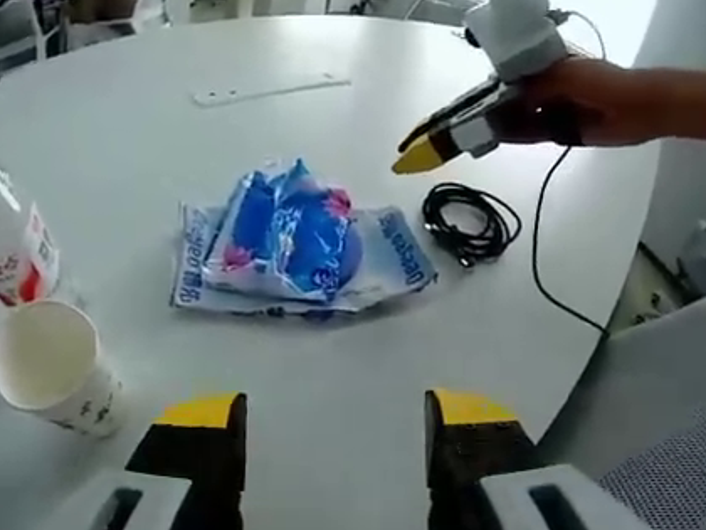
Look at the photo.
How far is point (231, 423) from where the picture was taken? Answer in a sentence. Point (231, 423) sits 88 mm from the camera.
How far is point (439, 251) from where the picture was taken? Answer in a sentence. Point (439, 251) sits 340 mm from the camera.
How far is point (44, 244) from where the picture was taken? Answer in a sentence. Point (44, 244) sits 154 mm from the camera.
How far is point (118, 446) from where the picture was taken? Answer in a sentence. Point (118, 446) sits 169 mm from the camera.
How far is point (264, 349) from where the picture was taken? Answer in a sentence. Point (264, 349) sits 241 mm from the camera.
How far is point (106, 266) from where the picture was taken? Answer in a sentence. Point (106, 266) sits 251 mm from the camera.
